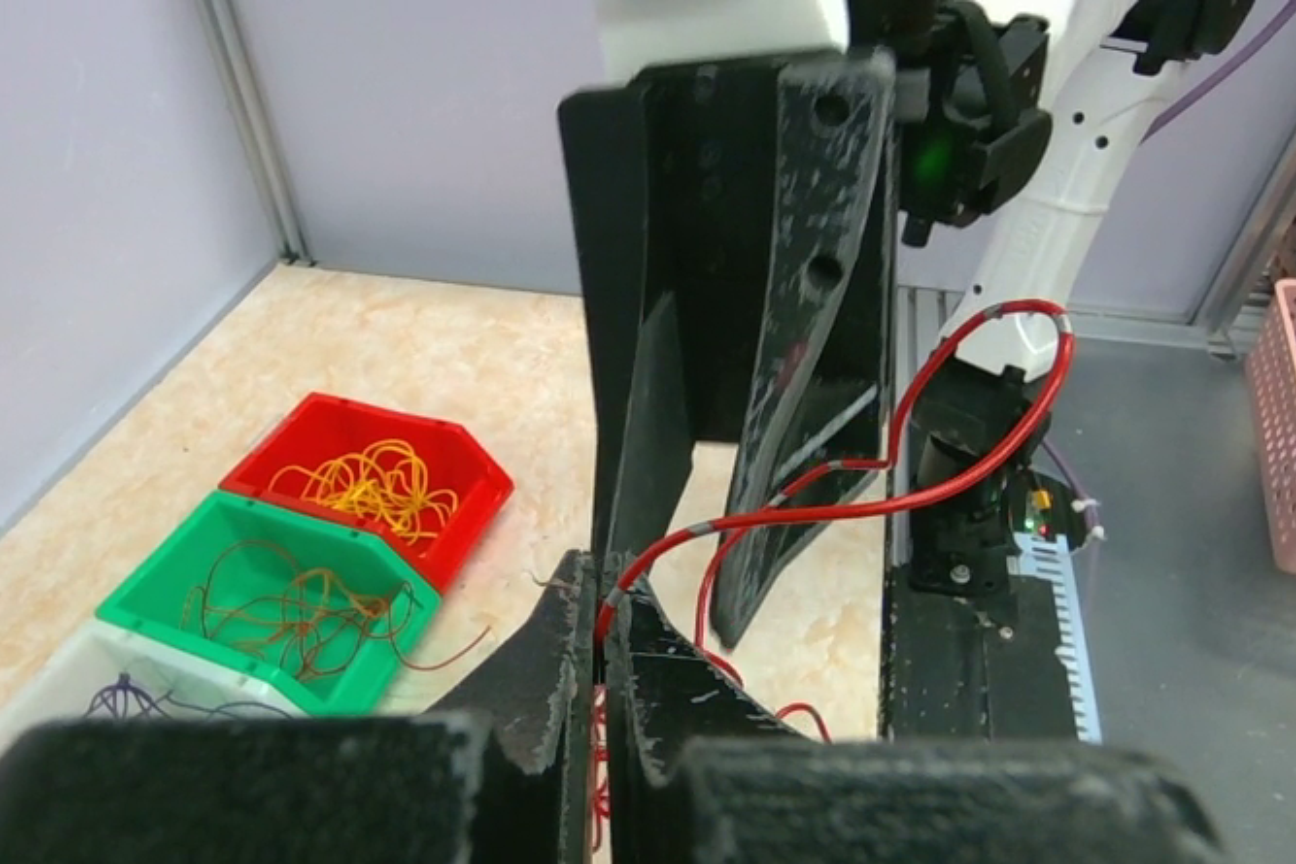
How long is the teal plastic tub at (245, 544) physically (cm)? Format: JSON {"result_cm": 18.5}
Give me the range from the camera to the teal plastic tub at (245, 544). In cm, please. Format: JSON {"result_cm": 61.4}
